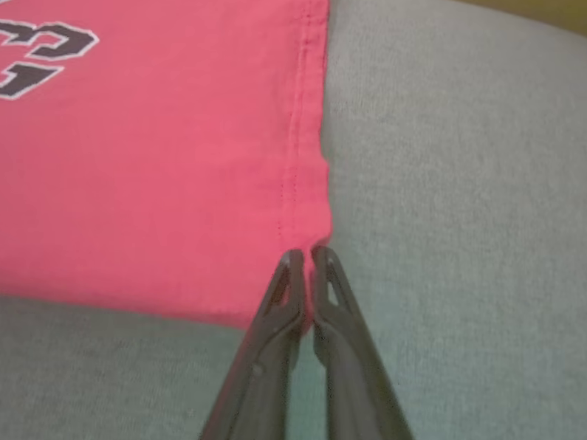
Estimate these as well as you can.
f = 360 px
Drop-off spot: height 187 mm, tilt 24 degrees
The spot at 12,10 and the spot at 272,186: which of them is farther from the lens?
The spot at 12,10

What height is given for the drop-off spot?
The drop-off spot's height is given as 187 mm.

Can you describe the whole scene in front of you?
A pinkish-red piece of cloth with dark, light-outlined markings in its upper left lies flat on a plain grey-green surface. Two dark gripper fingers reach up from the bottom and meet at the cloth's lower right corner. A yellowish-brown area shows in the top right corner.

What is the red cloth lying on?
A grey-green surface

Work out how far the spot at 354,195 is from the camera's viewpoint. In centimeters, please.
20.3cm

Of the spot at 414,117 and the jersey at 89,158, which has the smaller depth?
The jersey at 89,158

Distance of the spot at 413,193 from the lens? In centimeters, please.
20.9cm

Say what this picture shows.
The picture shows a dark two-fingered gripper at the corner of a pinkish-red cloth spread on a grey-green surface.

